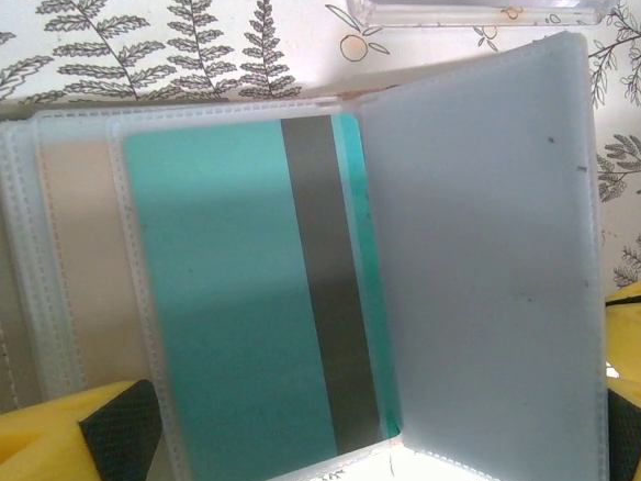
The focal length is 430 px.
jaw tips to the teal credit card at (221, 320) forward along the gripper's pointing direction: 0.015 m
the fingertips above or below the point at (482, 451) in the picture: above
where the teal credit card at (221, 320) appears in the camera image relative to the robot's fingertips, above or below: above
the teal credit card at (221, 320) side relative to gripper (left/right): left
